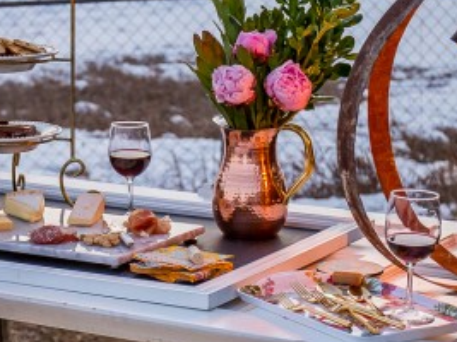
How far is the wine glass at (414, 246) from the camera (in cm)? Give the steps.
Endpoints: (411, 188), (411, 302)
Actual size ≈ 25.5 cm
Size in pixels = 302 − 188 = 114 px
Focal length ≈ 1500 px
Distance = focal length × actual size ÷ size in pixels = 1500 × 25.5 ÷ 114 = 335.5 cm
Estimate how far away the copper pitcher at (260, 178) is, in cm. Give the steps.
Endpoints: (262, 128), (261, 241)
Actual size ≈ 28.9 cm
Size in pixels = √((262 − 261)² + (241 − 128)²) = 113 px
Distance = focal length × actual size ÷ size in pixels = 1500 × 28.9 ÷ 113 = 383.6 cm
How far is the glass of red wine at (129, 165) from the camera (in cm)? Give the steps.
Endpoints: (129, 120), (129, 210)
Actual size ≈ 22.9 cm
Size in pixels = 210 − 120 = 90 px
Distance = focal length × actual size ÷ size in pixels = 1500 × 22.9 ÷ 90 = 381.7 cm
